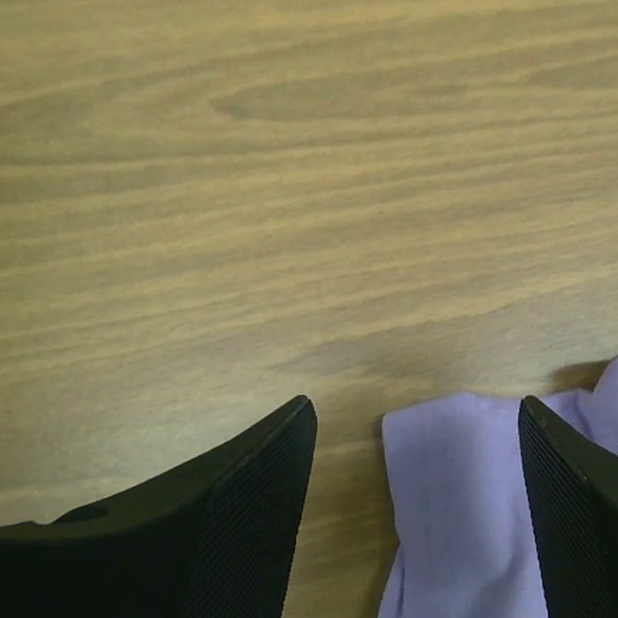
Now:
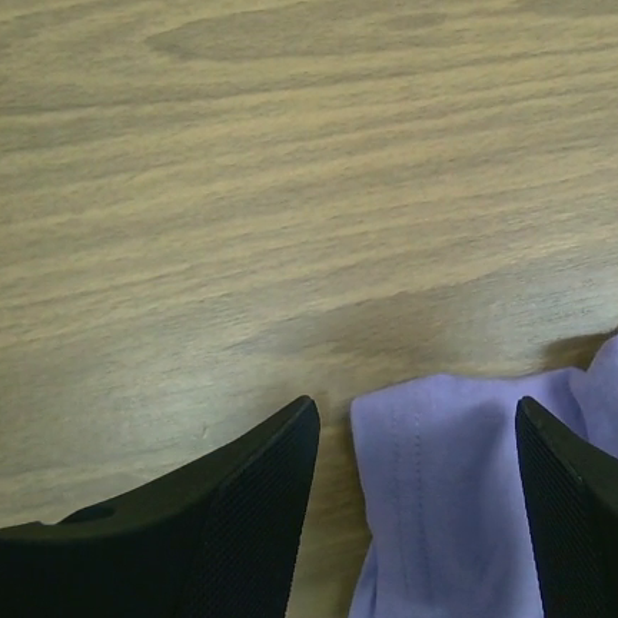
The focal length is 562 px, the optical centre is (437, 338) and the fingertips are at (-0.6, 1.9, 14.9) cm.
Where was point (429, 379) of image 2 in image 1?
[452, 397]
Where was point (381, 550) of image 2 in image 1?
[408, 554]
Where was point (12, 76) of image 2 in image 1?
[93, 131]
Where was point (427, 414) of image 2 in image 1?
[451, 428]
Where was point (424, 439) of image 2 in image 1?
[449, 451]
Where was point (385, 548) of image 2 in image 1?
[412, 553]
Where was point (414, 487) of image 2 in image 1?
[440, 494]
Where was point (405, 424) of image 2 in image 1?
[432, 437]
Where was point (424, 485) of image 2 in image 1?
[450, 493]
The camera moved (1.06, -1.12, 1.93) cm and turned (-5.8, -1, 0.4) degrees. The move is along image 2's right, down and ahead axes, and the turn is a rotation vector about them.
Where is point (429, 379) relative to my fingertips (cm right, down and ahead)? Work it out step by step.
Same point in image 1: (452, 397)
Lens distortion: small
With the camera's turn undone = (452, 397) rotated by (5.8, 1, -0.4) degrees = (462, 340)
Shift in y = 340 - 379 = -39 px
Pixels from centre = 340 - 338 = 2 px
Depth = (focal length * move down - pixels from centre * move ahead) / shift = (562 * (-1.12) - 2 * 1.93) / (-39) = (-629.44 - 3.86) / (-39) = -633.3 / (-39) = 16.2 cm
Right of the camera = (x - centre x) * depth / focal length = (429 - 437) * 16.2 / 562 = -0.2 cm
Down from the camera = (y - centre y) * depth / focal length = (379 - 338) * 16.2 / 562 = 1.2 cm
Offset = (right, down, depth) - fingertips = (-0.2, 1.2, 16.2) - (-0.6, 1.9, 14.9) = (0.4, -0.7, 1.3) cm
Between the fingers? maybe
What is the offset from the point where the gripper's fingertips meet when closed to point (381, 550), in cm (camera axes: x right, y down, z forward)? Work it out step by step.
Same point in image 1: (408, 554)
Lens distortion: small
With the camera's turn undone = (408, 554) rotated by (5.8, 1, -0.4) degrees = (420, 491)
Shift in y = 491 - 550 = -59 px
Pixels from centre = 491 - 338 = 153 px
Depth = (focal length * move down - pixels from centre * move ahead) / shift = (562 * (-1.12) - 153 * 1.93) / (-59) = (-629.44 - 295.29) / (-59) = -924.73 / (-59) = 15.7 cm
Right of the camera = (x - centre x) * depth / focal length = (381 - 437) * 15.7 / 562 = -1.6 cm
Down from the camera = (y - centre y) * depth / focal length = (550 - 338) * 15.7 / 562 = 5.9 cm
Offset = (right, down, depth) - fingertips = (-1.6, 5.9, 15.7) - (-0.6, 1.9, 14.9) = (-1.0, 4.0, 0.8) cm
Between the fingers? no
